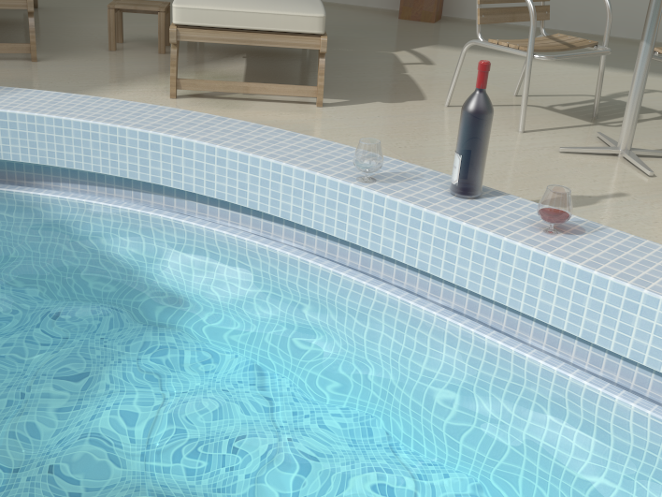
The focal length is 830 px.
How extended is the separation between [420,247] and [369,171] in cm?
31

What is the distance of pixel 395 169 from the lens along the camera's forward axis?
2906mm

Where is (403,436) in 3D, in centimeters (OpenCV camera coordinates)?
(18, 47, 206)

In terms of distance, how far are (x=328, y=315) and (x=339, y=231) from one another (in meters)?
0.35

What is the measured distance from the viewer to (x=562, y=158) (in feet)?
11.4

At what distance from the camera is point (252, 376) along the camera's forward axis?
225cm

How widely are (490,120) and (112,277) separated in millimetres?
1322

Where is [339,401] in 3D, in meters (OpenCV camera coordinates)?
(0.02, 0.40, 2.18)

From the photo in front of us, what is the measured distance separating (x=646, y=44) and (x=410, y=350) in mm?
1788

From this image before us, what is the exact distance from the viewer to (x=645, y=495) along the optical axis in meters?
1.93

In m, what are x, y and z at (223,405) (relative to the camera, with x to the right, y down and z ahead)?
(-0.28, 0.40, 2.12)

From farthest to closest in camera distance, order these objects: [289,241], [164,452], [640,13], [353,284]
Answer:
[640,13] > [289,241] > [353,284] > [164,452]

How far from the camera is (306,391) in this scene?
7.25 ft

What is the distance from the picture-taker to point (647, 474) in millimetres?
1999

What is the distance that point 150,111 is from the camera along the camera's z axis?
3350 mm

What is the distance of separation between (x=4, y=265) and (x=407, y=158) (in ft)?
5.09

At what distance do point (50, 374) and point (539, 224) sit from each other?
147cm

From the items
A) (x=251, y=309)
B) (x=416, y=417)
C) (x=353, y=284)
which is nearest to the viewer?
(x=416, y=417)

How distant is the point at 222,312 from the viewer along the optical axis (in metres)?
2.57

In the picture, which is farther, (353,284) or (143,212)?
(143,212)

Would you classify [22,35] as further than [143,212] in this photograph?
Yes

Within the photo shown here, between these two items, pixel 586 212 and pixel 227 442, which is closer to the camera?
pixel 227 442

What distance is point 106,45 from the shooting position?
4.89m
